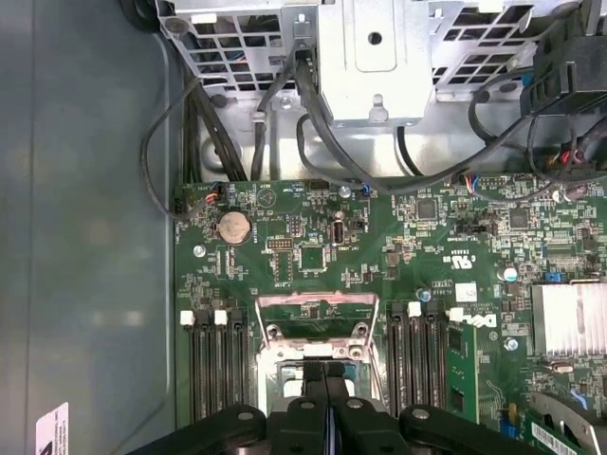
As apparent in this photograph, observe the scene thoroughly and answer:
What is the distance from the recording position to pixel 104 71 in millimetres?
167

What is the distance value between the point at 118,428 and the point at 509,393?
0.222m

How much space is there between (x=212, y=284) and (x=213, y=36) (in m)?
0.143

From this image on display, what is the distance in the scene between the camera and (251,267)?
0.788ft

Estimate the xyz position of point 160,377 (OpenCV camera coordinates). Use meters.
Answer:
(-0.083, 0.086, 0.221)

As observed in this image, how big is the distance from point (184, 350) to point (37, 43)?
18.0 cm

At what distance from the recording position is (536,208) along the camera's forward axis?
238mm

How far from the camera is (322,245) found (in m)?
0.240

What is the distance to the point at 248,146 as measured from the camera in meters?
0.262

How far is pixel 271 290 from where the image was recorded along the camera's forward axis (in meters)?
0.239

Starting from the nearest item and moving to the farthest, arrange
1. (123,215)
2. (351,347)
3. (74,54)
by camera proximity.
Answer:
(74,54) < (123,215) < (351,347)

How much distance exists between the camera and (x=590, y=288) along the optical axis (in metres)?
0.226

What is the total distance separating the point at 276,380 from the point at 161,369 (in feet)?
0.227

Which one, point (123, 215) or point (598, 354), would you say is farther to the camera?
point (598, 354)

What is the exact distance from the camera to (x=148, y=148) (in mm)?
211

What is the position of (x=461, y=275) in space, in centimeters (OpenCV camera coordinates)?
(10.1, 2.8, 23.6)

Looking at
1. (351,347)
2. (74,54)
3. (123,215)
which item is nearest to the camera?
(74,54)

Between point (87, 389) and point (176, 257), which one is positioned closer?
point (87, 389)

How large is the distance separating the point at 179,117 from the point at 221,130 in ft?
0.102

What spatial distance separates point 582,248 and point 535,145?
0.072 meters

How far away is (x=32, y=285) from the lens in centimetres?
11.8

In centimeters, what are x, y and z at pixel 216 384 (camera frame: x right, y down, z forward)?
(-5.3, 9.6, 23.5)

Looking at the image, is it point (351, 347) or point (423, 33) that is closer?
point (423, 33)
